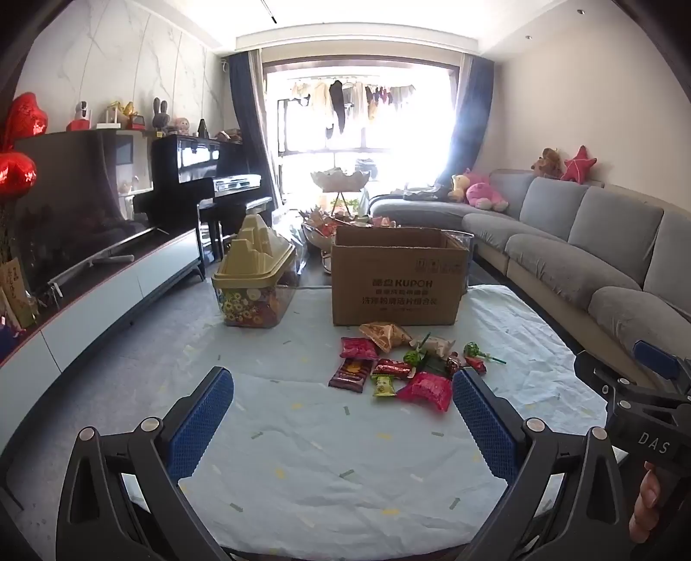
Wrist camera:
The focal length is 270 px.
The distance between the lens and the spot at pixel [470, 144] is 2.40 metres.
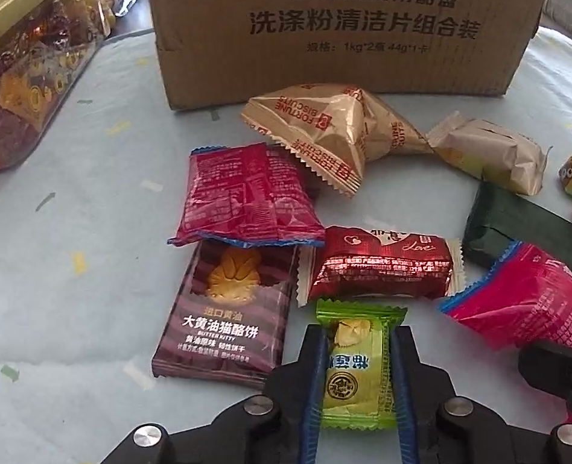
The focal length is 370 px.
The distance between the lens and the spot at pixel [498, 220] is 0.14 metres.
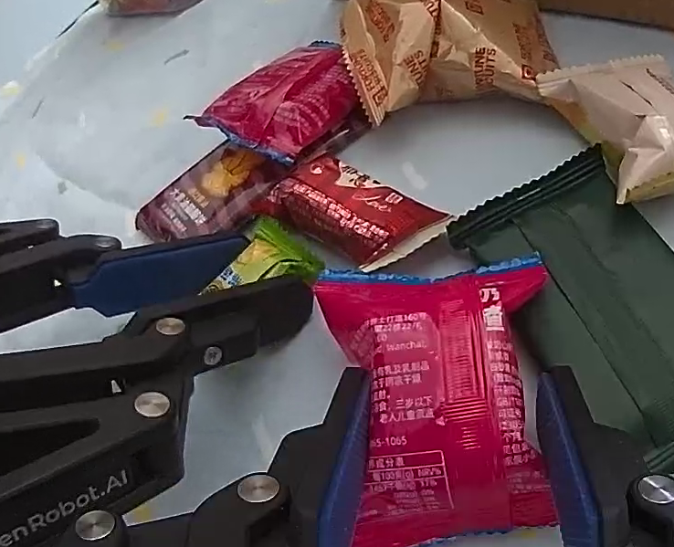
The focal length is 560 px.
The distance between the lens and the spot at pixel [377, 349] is 0.10 metres.
